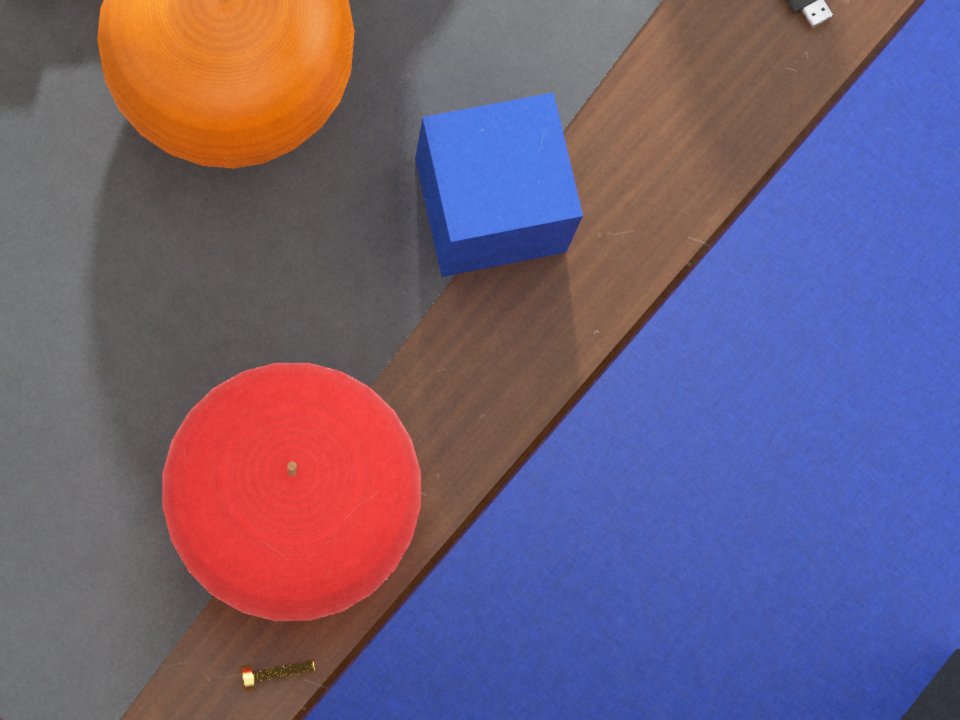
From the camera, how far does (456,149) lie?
2.222ft

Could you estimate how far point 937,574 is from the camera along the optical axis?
1605 mm

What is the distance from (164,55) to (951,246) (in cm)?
109.4

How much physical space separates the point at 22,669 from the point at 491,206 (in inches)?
7.74

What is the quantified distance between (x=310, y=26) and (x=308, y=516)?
0.144 meters

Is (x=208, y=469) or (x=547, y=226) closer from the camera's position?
(x=208, y=469)

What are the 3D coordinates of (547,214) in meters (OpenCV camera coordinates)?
(0.020, -0.043, 0.675)

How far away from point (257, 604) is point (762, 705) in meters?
0.985

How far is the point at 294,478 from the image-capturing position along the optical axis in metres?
0.626

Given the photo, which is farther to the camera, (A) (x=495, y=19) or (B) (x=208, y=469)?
(A) (x=495, y=19)

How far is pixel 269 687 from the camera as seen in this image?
68.3 cm

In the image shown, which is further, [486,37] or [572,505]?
[572,505]

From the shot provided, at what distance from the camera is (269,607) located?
0.640m

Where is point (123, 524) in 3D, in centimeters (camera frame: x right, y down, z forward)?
(-10.8, 5.0, 68.8)

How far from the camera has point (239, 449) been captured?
0.629 metres

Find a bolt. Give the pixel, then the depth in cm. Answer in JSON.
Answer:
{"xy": [271, 673], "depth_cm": 67.8}

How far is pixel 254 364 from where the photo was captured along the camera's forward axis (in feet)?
2.303

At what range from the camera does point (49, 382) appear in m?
0.696
